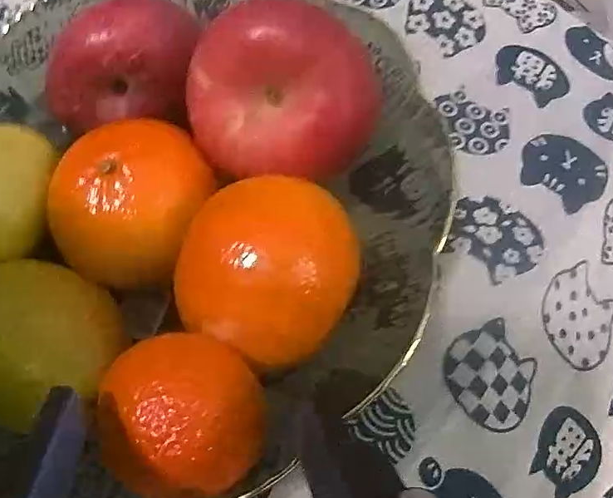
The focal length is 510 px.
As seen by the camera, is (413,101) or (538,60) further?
(538,60)

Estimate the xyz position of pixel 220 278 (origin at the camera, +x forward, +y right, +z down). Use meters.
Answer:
(0.142, -0.024, 0.008)

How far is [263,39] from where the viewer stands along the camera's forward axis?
0.163m

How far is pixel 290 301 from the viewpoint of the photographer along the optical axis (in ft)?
0.467

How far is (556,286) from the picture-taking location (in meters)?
0.183

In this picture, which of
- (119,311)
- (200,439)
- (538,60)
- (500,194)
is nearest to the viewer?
(200,439)

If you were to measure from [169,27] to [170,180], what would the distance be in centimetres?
6.9

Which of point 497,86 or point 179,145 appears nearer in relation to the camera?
point 179,145

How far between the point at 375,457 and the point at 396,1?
22.6cm

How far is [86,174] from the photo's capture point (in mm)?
164

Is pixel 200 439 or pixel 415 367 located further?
pixel 415 367

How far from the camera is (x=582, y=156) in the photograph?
20.1 centimetres

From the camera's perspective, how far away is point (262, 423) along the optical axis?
131 mm

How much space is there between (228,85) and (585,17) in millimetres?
633

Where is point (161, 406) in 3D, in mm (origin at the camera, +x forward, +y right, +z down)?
(116, -34, 38)

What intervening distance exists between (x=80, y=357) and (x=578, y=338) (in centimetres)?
18.2

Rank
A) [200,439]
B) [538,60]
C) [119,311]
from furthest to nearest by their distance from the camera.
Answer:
1. [538,60]
2. [119,311]
3. [200,439]

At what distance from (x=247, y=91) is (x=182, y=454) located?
0.381 ft

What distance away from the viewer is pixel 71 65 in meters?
0.184

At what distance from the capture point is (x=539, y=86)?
0.723 ft

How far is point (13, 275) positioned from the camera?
5.95 inches

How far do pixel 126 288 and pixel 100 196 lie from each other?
36mm

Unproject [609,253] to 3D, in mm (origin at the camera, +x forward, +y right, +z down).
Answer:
(190, 130, 0)
